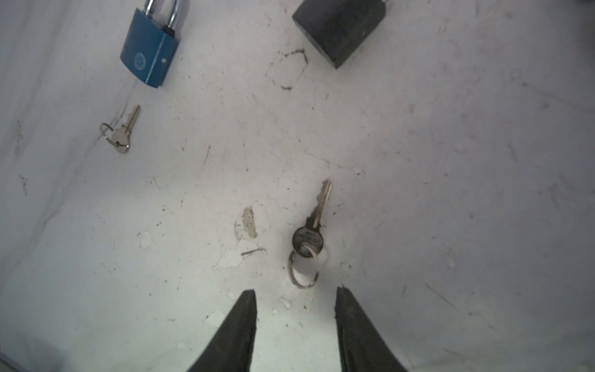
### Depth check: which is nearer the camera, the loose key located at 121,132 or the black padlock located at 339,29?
the black padlock

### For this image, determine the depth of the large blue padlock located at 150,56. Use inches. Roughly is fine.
5 inches

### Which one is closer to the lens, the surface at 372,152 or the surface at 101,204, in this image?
the surface at 372,152

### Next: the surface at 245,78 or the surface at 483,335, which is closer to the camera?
the surface at 483,335

